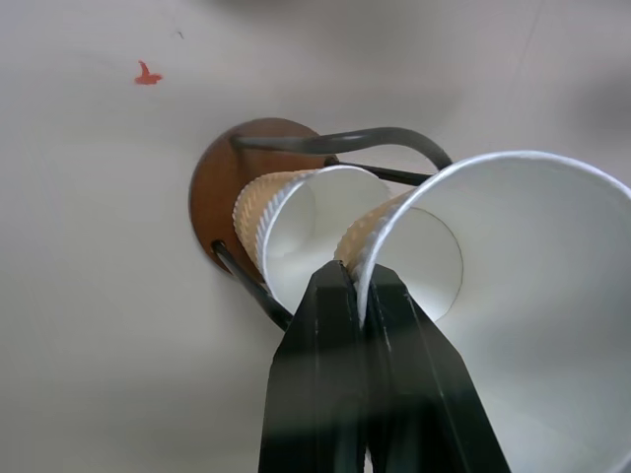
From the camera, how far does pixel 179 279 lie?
0.254 metres

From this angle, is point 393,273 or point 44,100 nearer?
point 393,273

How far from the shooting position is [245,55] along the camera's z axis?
24.2cm

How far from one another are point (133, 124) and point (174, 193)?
0.046 m

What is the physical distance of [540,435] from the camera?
0.091m

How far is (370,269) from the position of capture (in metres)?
0.077

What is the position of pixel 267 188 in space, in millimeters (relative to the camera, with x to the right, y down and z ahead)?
(-23, -27, 210)

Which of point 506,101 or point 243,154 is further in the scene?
point 506,101

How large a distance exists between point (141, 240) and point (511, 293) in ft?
0.679

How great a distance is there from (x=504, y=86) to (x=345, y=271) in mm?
342

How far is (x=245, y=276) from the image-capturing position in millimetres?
252

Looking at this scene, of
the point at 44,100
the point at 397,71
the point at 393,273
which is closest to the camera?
the point at 393,273

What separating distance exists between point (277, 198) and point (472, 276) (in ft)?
0.299

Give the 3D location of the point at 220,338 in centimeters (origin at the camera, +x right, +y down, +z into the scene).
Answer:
(-6.3, 7.0, 27.1)

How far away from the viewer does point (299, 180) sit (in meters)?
0.183

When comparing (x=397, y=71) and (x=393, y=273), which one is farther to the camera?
(x=397, y=71)

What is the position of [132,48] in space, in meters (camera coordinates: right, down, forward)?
(-0.100, -0.107, 0.216)

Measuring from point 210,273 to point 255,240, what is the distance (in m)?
0.076

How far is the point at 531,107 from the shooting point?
36.6cm

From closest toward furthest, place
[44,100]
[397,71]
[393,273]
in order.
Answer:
1. [393,273]
2. [44,100]
3. [397,71]

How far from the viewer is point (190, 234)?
0.820 ft

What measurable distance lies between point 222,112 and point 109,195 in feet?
0.277

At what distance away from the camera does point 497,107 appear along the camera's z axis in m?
0.347
